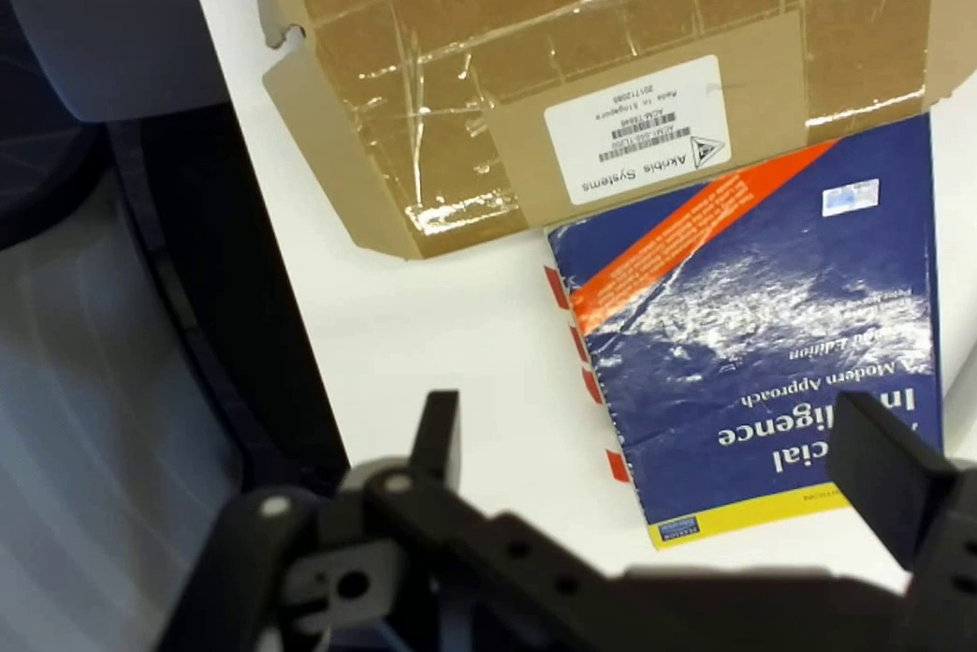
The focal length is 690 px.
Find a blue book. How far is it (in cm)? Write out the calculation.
Pixel: (753, 329)
Edge pixels: (602, 397), (936, 292)
Apparent size = √((936 - 602)² + (397 - 292)²) = 350 px
Physical size ≈ 17.7 cm
Distance = focal length · physical size / apparent size = 690 · 17.7 / 350 = 34.9 cm
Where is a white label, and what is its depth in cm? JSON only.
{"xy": [638, 130], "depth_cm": 30.1}
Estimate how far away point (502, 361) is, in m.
0.430
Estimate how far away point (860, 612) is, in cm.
8.9
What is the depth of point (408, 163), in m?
0.311
